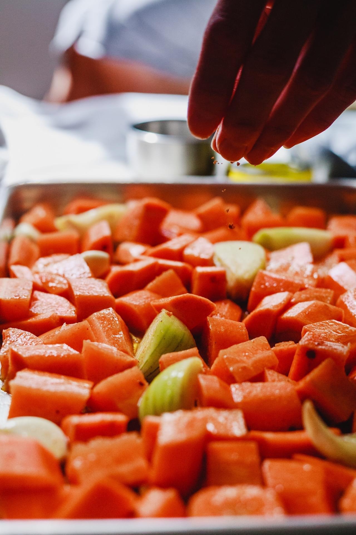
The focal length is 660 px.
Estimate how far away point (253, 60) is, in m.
0.245
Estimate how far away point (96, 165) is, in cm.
49.6
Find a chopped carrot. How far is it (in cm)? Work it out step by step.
Pixel: (235, 501)
Edge pixels: (188, 503), (281, 501)
Apparent size = sqrt((281 - 188)^2 + (503 - 501)^2) = 93 px
Actual size ≈ 3.2 cm
Distance from the camera = focal length * actual size / apparent size = 660 * 3.2 / 93 = 22.7 cm
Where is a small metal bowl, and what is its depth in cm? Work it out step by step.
Pixel: (167, 150)
Edge pixels: (126, 144), (212, 160)
Apparent size = sqrt((212 - 126)^2 + (160 - 144)^2) = 87 px
Actual size ≈ 5.9 cm
Distance from the camera = focal length * actual size / apparent size = 660 * 5.9 / 87 = 44.8 cm
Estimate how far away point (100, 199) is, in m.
0.426
